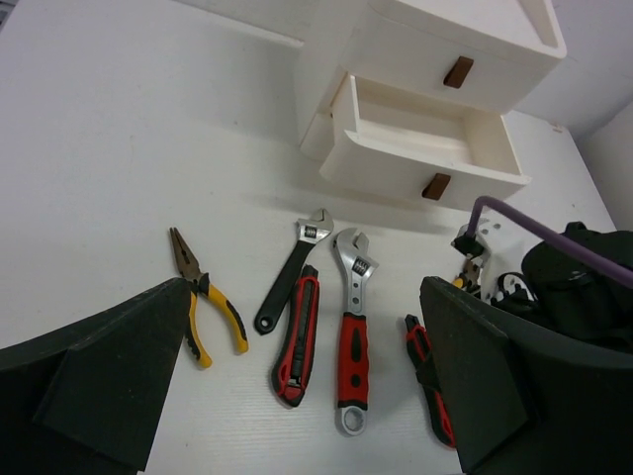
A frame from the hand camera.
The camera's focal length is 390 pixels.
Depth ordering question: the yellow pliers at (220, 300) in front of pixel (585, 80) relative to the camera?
Yep.
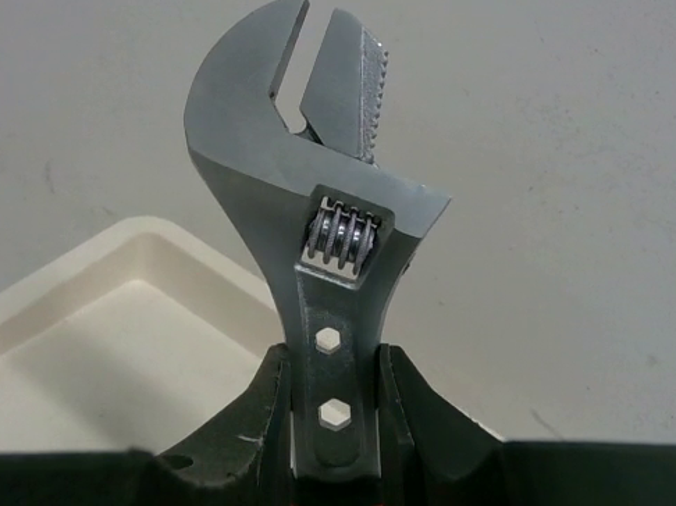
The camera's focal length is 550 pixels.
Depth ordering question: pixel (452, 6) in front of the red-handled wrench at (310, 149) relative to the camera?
Nope.
